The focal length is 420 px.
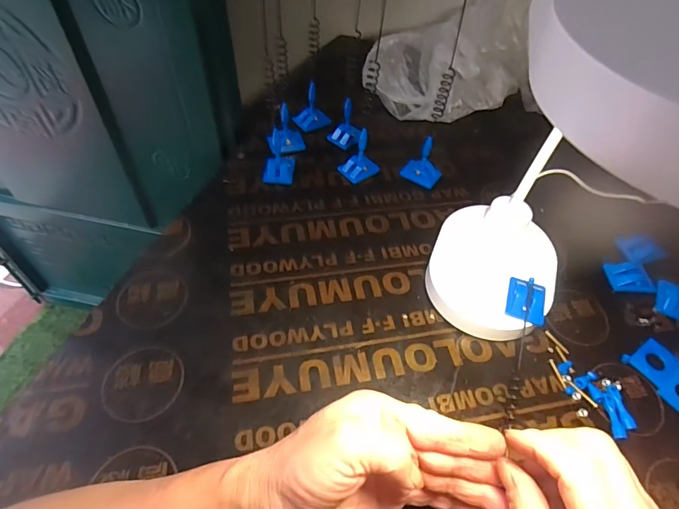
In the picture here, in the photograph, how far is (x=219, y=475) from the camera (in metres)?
0.238

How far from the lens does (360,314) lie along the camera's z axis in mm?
399

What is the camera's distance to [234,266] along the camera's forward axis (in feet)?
1.391

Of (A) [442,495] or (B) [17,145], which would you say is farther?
(B) [17,145]

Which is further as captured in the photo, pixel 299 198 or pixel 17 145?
pixel 17 145

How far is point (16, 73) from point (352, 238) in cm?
64.1

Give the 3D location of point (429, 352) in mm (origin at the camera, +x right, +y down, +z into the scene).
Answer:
(81, 88, 376)

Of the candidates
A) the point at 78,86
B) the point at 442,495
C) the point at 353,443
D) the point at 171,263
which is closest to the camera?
the point at 353,443

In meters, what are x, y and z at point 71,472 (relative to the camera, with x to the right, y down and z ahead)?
(-0.191, 0.156, 0.305)

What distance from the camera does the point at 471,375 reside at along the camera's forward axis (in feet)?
1.192

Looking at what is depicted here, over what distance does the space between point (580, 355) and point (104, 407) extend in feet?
1.343

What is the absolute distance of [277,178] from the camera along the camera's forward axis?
0.503 metres

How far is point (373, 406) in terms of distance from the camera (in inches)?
9.80

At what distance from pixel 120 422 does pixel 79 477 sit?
4.1 cm

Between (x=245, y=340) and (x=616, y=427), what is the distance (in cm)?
31.6

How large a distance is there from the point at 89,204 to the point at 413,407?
0.919 metres

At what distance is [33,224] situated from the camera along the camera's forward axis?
1.049 meters

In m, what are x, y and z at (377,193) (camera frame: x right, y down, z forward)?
(0.046, -0.074, 0.506)

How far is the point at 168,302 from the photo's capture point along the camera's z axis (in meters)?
0.395

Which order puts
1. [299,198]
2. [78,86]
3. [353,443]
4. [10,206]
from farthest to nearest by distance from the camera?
[10,206], [78,86], [299,198], [353,443]

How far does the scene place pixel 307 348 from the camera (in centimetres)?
37.4

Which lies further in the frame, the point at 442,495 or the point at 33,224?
the point at 33,224

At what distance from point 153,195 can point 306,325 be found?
583mm
